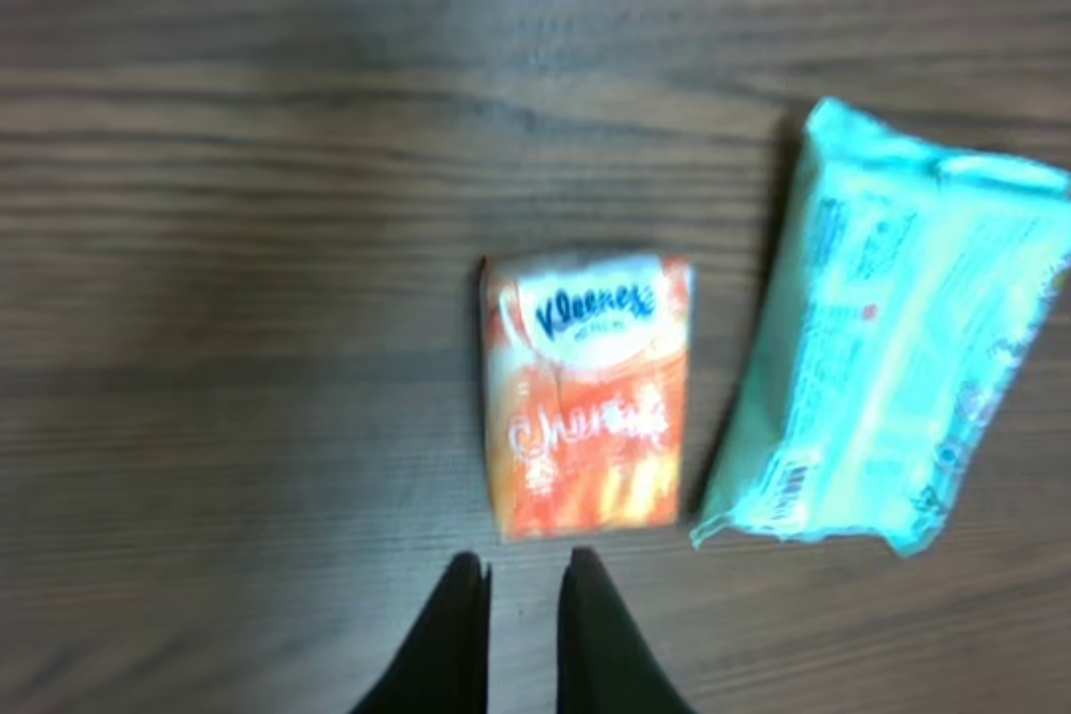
Q1. How long is the orange Kleenex tissue pack at (588, 393) at its longest point? [centimeters]
A1. About 7.6 cm

Q2. Can I get the width of the orange Kleenex tissue pack at (588, 393)? [centimeters]
A2. About 5.3 cm

Q3. Does the teal wipes pack at (901, 357) fit in 10 cm of space side to side?
A3. Yes

Q4. How long is it, the teal wipes pack at (901, 357)? [centimeters]
A4. About 11.7 cm

Q5. How far away does the teal wipes pack at (901, 357) sit from the point where this was shot? [centimeters]
A5. About 17.7 cm

Q6. Tell me how far into the scene the orange Kleenex tissue pack at (588, 393) sits, measured from the camera. [centimeters]
A6. About 16.5 cm

